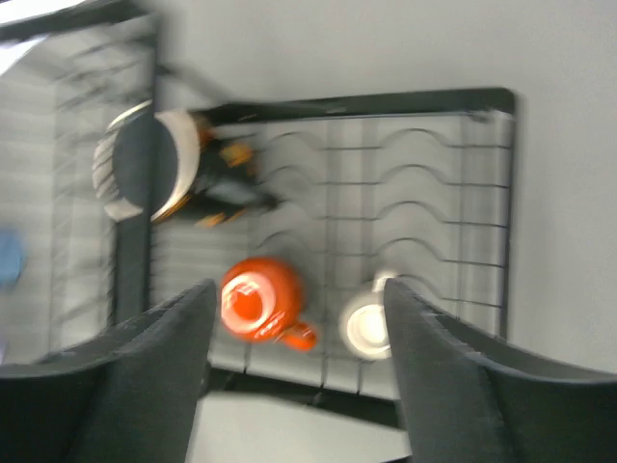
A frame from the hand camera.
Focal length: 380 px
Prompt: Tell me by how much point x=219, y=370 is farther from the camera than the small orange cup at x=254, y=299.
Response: Approx. 6.4 cm.

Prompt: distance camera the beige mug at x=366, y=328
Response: Approx. 31.7 cm.

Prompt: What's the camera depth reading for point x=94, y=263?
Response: Approx. 52.9 cm.

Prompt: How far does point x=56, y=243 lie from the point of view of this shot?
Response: Approx. 55.7 cm.

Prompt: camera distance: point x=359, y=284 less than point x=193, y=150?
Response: No.

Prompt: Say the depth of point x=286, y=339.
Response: Approx. 35.6 cm.

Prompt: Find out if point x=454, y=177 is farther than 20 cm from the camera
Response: Yes.

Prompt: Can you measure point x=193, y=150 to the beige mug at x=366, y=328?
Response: Approx. 20.8 cm.

